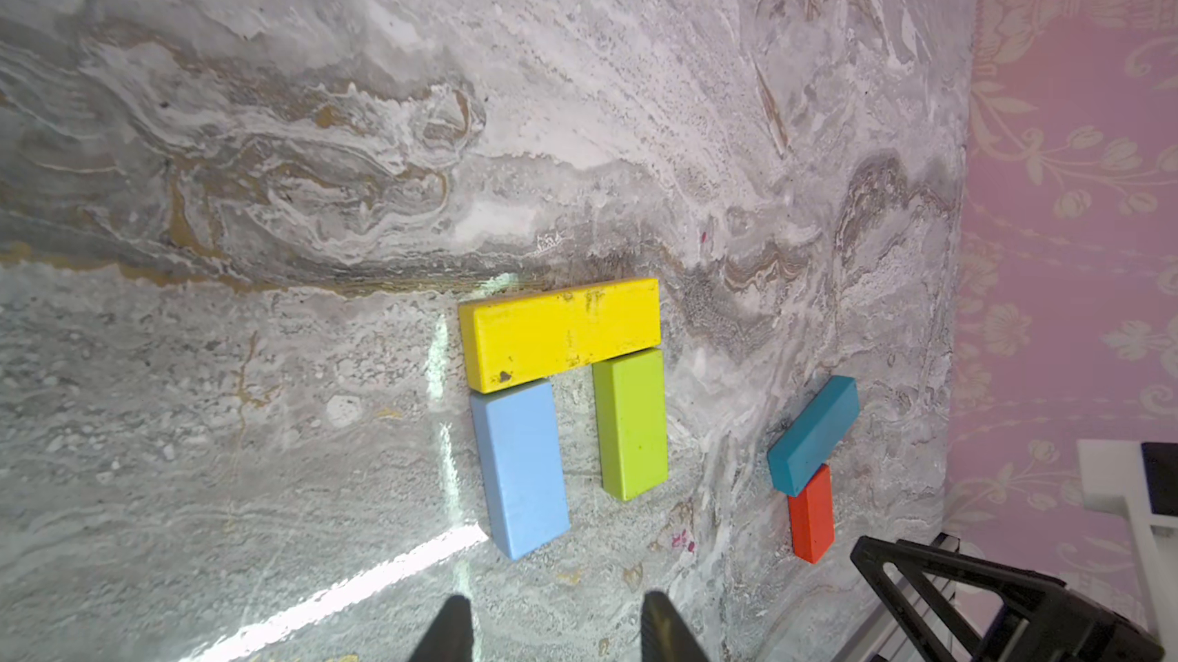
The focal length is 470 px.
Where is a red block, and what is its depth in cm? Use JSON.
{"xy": [813, 503], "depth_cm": 31.0}
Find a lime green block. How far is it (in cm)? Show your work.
Location: (629, 377)
Edge pixels: (626, 355), (639, 494)
Apparent size = √((639 - 626)² + (494 - 355)²) = 140 px
Real size ≈ 6.1 cm
Distance = focal length × real size / apparent size = 470 × 6.1 / 140 = 20.5 cm
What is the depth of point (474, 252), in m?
0.17
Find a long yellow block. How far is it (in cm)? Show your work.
Location: (529, 337)
Edge pixels: (557, 291), (568, 369)
Apparent size = √((568 - 557)² + (369 - 291)²) = 79 px
Real size ≈ 2.9 cm
Distance = focal length × real size / apparent size = 470 × 2.9 / 79 = 17.3 cm
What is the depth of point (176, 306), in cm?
12.4
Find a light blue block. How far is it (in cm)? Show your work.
Location: (515, 417)
Edge pixels: (510, 389), (536, 548)
Apparent size = √((536 - 510)² + (548 - 389)²) = 161 px
Real size ≈ 6.2 cm
Distance = focal length × real size / apparent size = 470 × 6.2 / 161 = 18.1 cm
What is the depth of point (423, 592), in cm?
17.4
